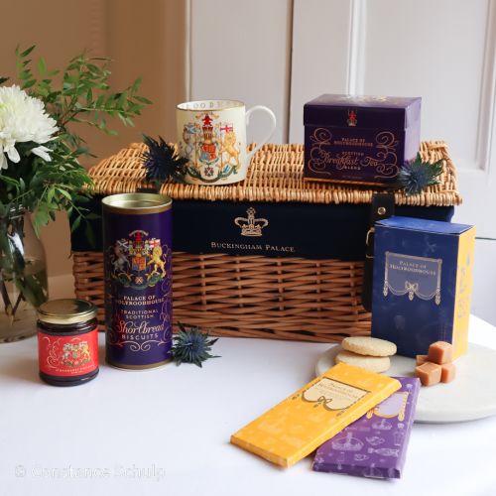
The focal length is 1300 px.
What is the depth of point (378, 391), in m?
1.26
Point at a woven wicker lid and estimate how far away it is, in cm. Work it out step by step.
Pixel: (274, 180)
Edge pixels: (89, 174), (455, 183)
Size in pixels = √((455 - 89)² + (183 - 174)²) = 366 px
Actual size ≈ 40.5 cm
Depth = focal length × actual size / size in pixels = 1300 × 40.5 / 366 = 143.9 cm
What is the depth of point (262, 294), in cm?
143.6
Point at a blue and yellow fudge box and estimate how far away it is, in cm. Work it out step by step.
Pixel: (422, 284)
Edge pixels: (422, 219), (423, 353)
Size in pixels = √((423 - 422)² + (353 - 219)²) = 134 px
Actual size ≈ 13.8 cm
Depth = focal length × actual size / size in pixels = 1300 × 13.8 / 134 = 133.9 cm
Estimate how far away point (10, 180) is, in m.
1.35
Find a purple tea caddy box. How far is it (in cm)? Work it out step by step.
Pixel: (360, 138)
Edge pixels: (305, 146), (420, 128)
Size in pixels = √((420 - 305)² + (146 - 128)²) = 116 px
Actual size ≈ 12.7 cm
Depth = focal length × actual size / size in pixels = 1300 × 12.7 / 116 = 142.3 cm
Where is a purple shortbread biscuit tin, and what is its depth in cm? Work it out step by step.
Pixel: (138, 279)
Edge pixels: (136, 193), (138, 368)
Size in pixels = √((138 - 136)² + (368 - 193)²) = 175 px
Actual size ≈ 18.0 cm
Depth = focal length × actual size / size in pixels = 1300 × 18.0 / 175 = 133.7 cm
